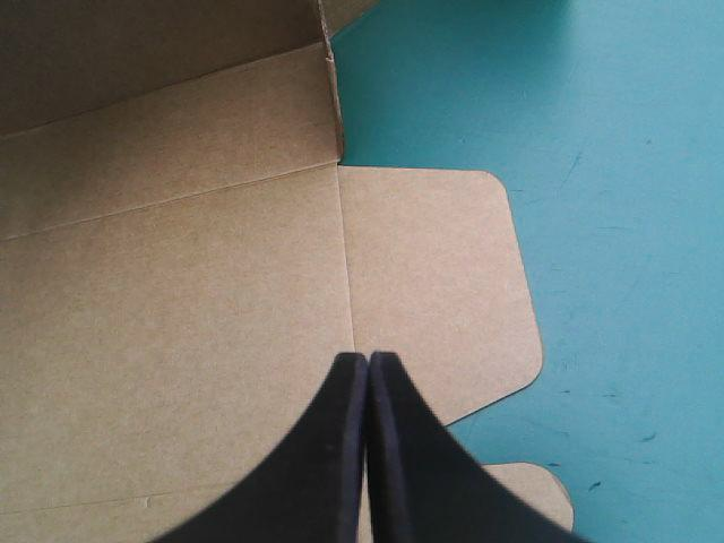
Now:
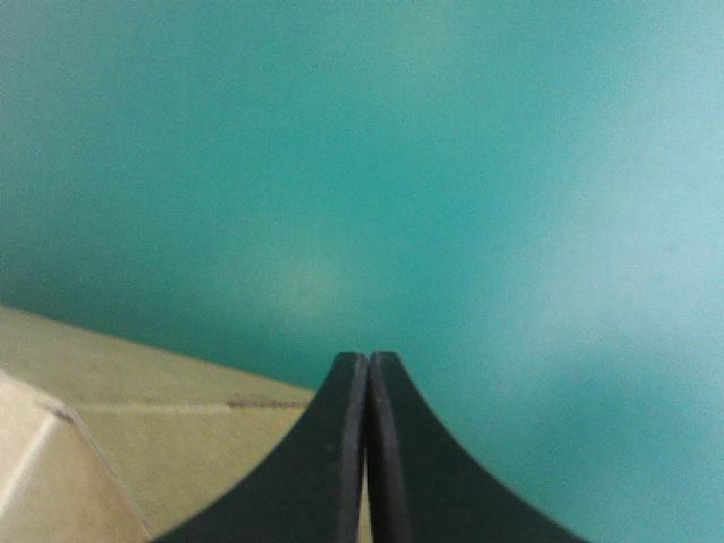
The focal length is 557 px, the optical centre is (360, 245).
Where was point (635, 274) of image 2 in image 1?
out of view
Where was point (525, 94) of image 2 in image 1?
out of view
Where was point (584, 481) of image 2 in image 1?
[458, 73]
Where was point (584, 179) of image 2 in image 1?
out of view
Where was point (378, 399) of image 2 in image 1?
on the gripper
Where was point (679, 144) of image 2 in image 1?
out of view
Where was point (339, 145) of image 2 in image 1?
out of view
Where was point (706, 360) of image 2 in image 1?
out of view
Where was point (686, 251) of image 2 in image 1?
out of view
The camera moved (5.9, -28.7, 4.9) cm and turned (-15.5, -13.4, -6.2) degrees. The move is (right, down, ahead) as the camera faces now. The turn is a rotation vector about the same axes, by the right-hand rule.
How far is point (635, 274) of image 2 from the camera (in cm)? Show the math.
Match in image 1: out of view, so can't triangulate
Estimated depth ≈ 24.3 cm
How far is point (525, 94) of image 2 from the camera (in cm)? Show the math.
Match in image 1: out of view, so can't triangulate
Estimated depth ≈ 27.6 cm
